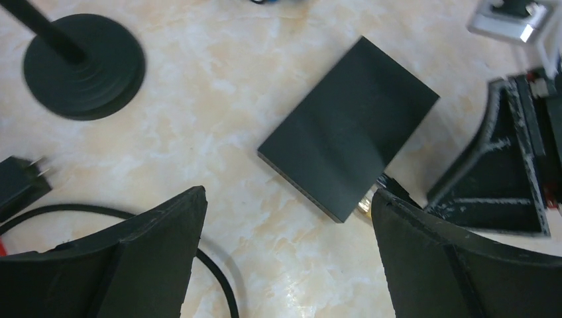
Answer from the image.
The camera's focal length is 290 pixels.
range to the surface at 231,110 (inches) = 11.3
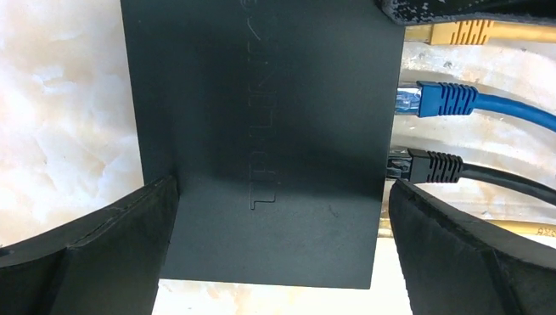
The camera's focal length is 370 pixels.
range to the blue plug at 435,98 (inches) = 5.6
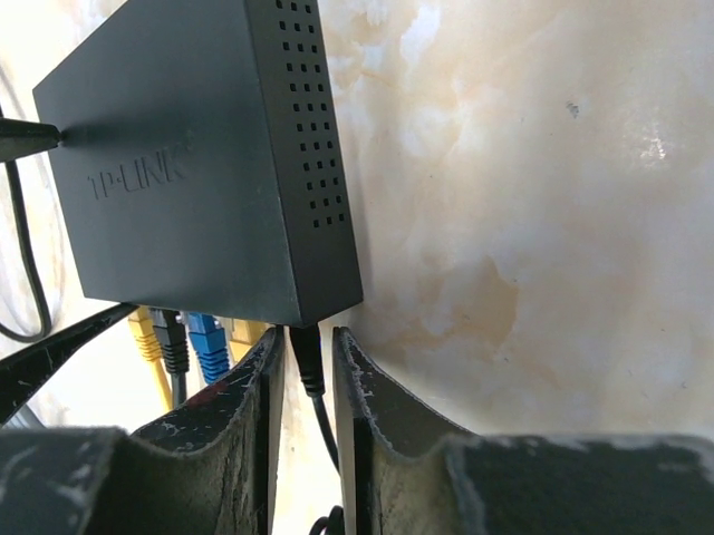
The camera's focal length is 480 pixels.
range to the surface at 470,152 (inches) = 4.3
